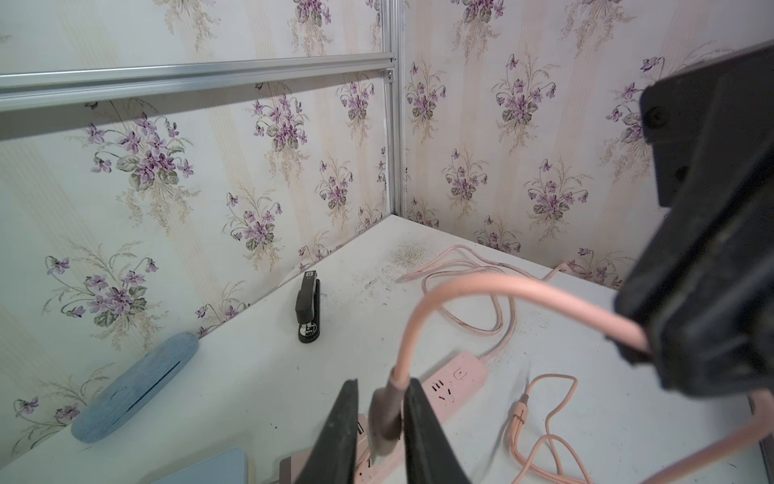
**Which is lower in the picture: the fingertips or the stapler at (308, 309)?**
the fingertips

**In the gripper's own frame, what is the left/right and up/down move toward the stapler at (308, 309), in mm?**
123 mm left, then 213 mm down

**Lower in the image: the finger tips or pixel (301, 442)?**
pixel (301, 442)

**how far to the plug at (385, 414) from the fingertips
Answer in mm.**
6 mm

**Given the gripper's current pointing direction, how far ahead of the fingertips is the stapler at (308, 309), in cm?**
29 cm

